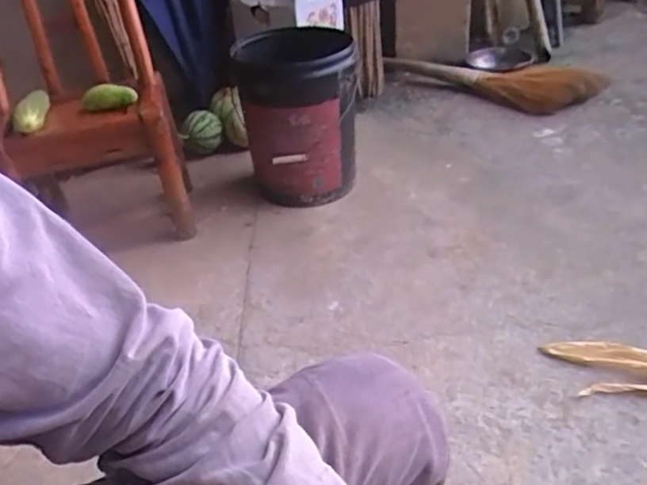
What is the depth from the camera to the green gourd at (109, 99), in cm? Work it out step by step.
Opposite edges: (81, 99), (137, 93)
Real size across the line of sight ≈ 12.5 cm
Size in pixels = sqrt((137 - 81)^2 + (99 - 93)^2) = 56 px
Focal length ≈ 600 px
Depth = focal length * real size / size in pixels = 600 * 12.5 / 56 = 133.9 cm
